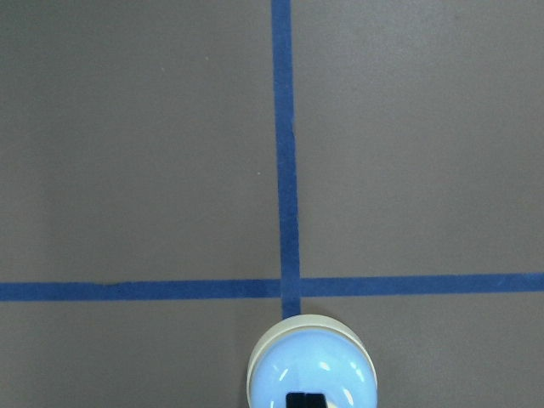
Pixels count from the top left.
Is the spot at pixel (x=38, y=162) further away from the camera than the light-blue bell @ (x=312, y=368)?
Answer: Yes
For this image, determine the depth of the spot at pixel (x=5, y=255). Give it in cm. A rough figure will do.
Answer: It's about 21 cm away.
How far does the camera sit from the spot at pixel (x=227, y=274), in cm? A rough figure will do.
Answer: I'd say 21 cm.
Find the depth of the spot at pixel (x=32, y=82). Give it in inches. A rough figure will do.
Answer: Estimated at 8 in.
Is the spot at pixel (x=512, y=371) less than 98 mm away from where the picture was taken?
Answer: No
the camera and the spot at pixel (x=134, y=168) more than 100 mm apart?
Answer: Yes
